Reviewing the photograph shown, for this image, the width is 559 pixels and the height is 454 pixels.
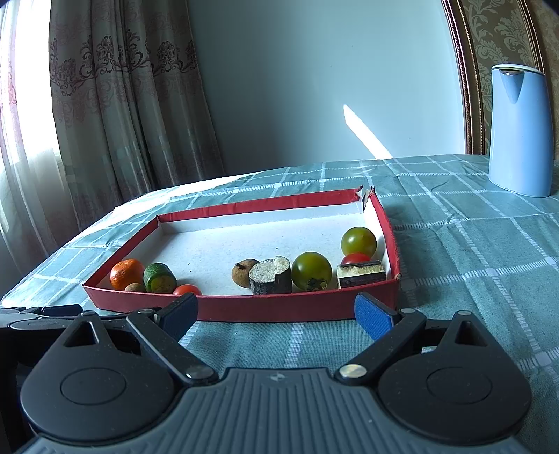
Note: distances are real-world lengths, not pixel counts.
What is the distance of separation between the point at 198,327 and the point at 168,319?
121 millimetres

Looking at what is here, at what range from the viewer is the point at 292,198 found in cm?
34.6

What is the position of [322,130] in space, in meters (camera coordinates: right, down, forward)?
(0.205, -0.454, 1.085)

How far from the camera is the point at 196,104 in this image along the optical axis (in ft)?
4.037

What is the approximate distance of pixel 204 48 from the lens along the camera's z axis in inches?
43.63

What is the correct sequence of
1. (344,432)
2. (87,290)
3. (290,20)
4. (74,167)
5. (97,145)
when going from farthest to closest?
(290,20)
(97,145)
(74,167)
(87,290)
(344,432)

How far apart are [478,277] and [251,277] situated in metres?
0.202

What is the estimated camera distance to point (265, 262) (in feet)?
0.733

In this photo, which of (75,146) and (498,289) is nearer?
(498,289)

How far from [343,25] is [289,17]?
0.849 feet

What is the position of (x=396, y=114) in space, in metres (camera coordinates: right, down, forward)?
(0.485, -0.477, 0.901)

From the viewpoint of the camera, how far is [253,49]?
102.7 centimetres

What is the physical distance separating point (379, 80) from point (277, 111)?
0.491m

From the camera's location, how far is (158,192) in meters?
0.717

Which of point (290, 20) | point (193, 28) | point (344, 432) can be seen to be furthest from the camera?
point (193, 28)

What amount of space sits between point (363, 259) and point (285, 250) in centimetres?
10.1

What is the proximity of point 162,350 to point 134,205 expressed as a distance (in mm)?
694

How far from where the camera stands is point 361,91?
3.039ft

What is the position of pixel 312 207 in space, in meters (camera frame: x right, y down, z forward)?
(0.047, -0.032, 0.342)

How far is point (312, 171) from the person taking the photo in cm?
58.0

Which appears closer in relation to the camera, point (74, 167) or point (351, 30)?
point (74, 167)

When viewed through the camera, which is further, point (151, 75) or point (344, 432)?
point (151, 75)

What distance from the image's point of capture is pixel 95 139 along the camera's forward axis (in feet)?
2.582
